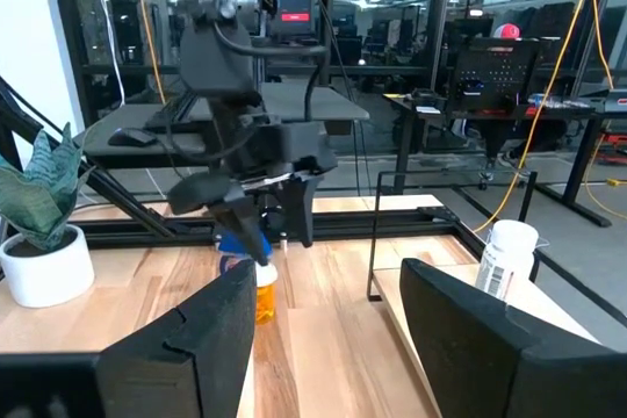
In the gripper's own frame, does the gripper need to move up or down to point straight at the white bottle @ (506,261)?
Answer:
Down.
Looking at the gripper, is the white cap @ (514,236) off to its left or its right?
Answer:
Right.
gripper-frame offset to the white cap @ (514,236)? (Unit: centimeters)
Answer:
Right: 22.0 centimeters; down: 11.2 centimeters; forward: 27.0 centimeters.
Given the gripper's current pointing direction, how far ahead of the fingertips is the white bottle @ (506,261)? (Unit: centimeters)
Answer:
26.3 centimeters.
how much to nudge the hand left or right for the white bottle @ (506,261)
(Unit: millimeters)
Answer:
Right: 212 millimeters.
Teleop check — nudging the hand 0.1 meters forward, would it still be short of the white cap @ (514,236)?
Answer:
Yes.
